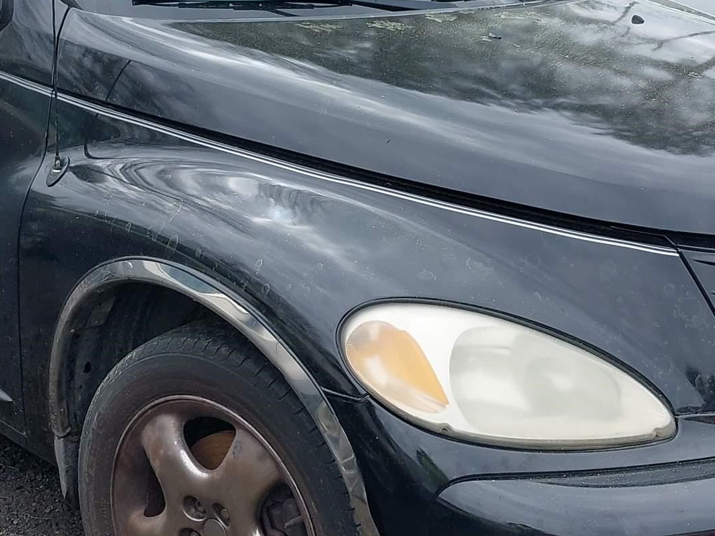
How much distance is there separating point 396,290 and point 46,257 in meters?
0.84

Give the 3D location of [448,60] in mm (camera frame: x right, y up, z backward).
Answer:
(179, 414, -2630)

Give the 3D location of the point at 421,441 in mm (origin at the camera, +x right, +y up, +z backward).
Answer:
(100, -272, -2083)

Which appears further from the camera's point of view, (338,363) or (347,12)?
(347,12)

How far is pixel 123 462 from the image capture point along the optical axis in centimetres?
258

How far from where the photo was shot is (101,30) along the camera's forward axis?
8.77 feet

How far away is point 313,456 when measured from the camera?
2.19 meters

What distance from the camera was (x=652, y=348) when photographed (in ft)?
7.12

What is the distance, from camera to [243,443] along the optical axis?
2.33 m

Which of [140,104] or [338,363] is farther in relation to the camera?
[140,104]

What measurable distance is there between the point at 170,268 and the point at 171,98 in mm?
376

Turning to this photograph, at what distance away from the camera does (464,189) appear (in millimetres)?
2280

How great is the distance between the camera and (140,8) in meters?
2.73

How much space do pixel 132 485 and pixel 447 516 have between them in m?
0.78

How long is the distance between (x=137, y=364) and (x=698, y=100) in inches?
47.1

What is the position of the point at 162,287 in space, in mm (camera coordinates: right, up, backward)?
(-362, -36, -2442)

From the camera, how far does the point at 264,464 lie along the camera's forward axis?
2.31 meters

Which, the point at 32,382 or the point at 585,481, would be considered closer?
the point at 585,481

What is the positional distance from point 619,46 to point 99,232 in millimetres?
1190

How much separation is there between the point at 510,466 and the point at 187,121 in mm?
931

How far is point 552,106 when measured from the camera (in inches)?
96.2
